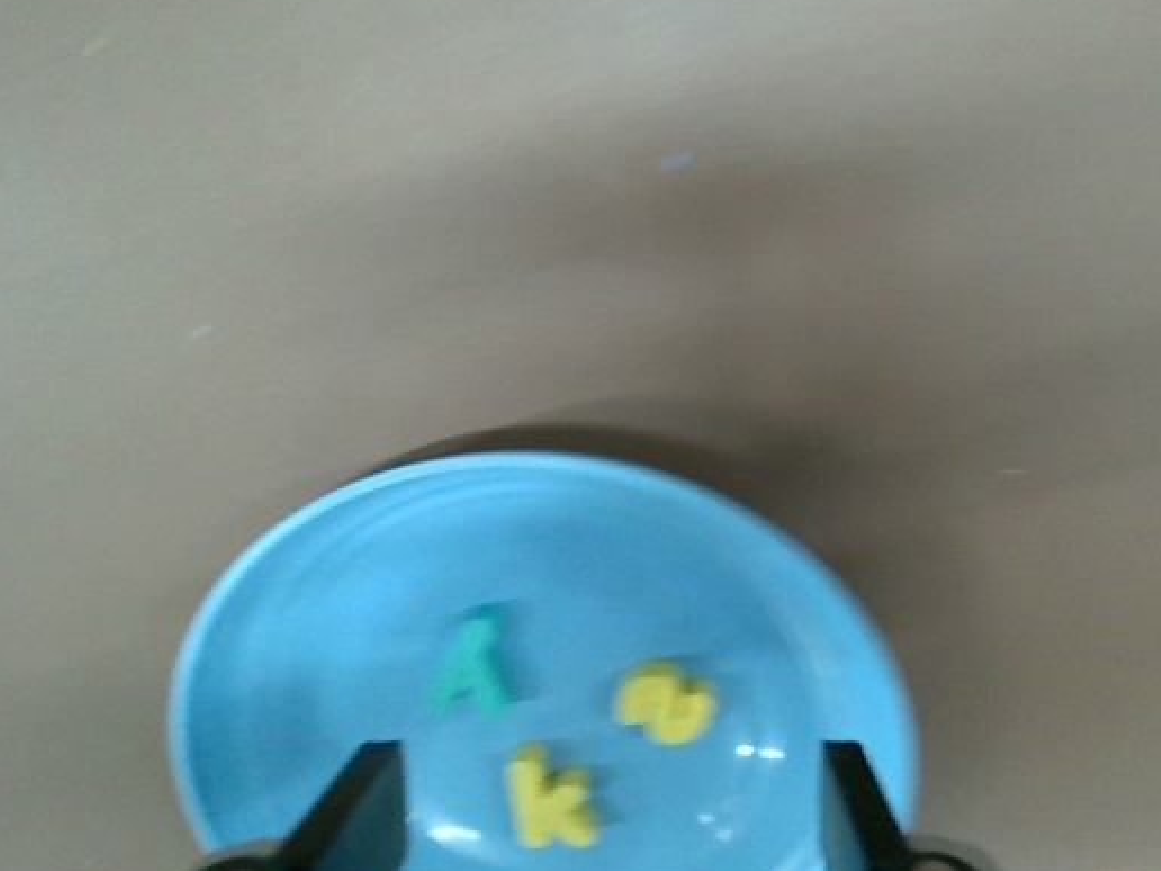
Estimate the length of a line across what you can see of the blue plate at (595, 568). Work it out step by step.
Real span ≈ 19.2 cm
Edge pixels: (172, 713), (910, 713)
Span in pixels = 910 − 172 = 738 px
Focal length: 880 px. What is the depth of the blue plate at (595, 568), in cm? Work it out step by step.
Depth = focal length × real span / span in pixels = 880 × 19.2 / 738 = 22.9 cm
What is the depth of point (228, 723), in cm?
23.7
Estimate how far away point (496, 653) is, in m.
0.242
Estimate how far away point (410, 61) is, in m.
0.193
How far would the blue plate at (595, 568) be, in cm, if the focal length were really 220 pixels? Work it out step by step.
Depth = focal length × real span / span in pixels = 220 × 19.2 / 738 = 5.7 cm
